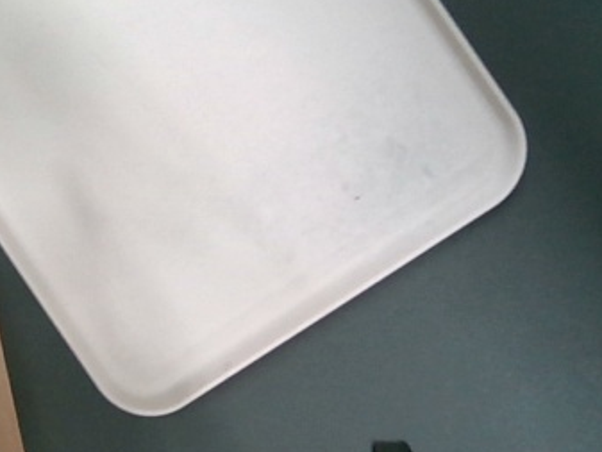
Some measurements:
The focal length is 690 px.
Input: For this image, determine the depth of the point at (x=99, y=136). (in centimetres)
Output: About 37.7 centimetres.
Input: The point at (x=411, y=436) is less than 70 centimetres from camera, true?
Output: Yes.
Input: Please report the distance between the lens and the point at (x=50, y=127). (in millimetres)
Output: About 375 millimetres.
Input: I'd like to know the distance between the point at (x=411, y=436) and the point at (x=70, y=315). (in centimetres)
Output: About 20.5 centimetres.
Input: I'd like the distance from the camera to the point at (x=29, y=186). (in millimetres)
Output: About 378 millimetres.
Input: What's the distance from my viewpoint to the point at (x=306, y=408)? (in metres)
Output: About 0.396 metres.
